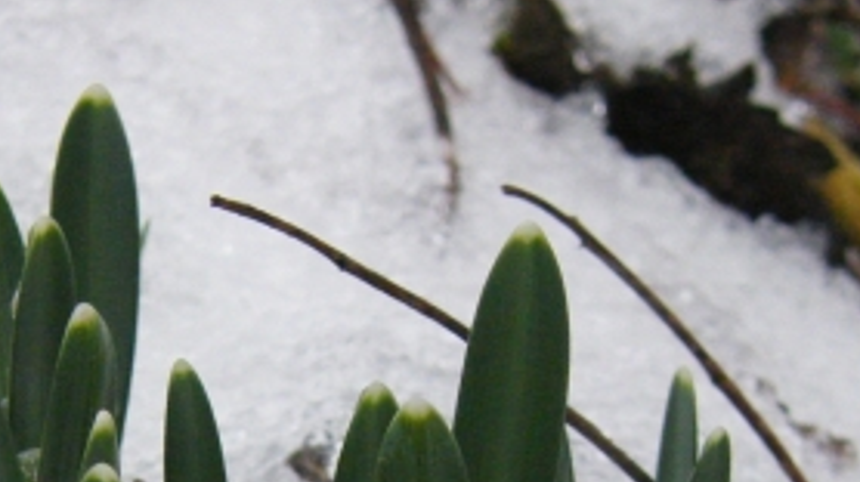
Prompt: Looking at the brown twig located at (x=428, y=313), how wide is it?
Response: 0.002m

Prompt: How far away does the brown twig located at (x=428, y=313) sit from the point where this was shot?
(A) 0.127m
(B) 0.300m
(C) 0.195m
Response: B

